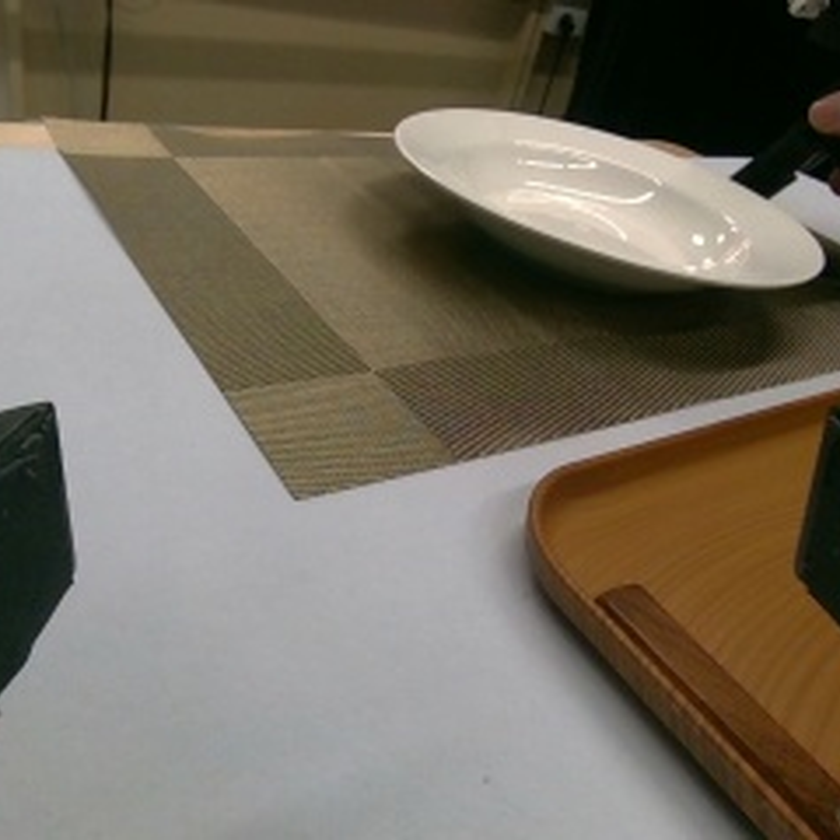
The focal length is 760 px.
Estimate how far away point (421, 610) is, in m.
0.18
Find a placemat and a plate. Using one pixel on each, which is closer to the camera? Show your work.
Placemat: pixel (407, 355), depth ~ 27.6 cm
Plate: pixel (614, 208), depth ~ 43.4 cm
Comparison: 27.6 < 43.4
Closer to the camera: placemat
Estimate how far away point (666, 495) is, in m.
0.23
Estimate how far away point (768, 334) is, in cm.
36.0
